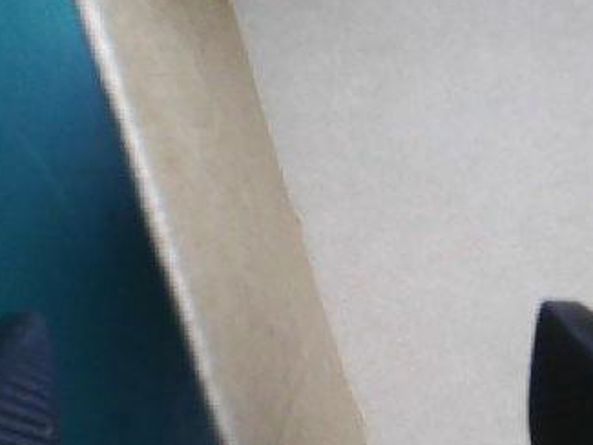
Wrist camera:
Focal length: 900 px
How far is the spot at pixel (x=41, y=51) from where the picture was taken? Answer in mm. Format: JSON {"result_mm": 233}
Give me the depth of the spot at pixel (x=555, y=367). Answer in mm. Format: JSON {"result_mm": 111}
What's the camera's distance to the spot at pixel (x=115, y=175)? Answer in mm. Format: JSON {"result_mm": 239}
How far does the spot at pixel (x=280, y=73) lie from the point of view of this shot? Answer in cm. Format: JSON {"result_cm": 23.1}
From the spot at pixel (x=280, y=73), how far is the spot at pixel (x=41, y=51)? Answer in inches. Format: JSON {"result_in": 2.5}
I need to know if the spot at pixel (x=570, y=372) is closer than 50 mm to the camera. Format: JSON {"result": false}
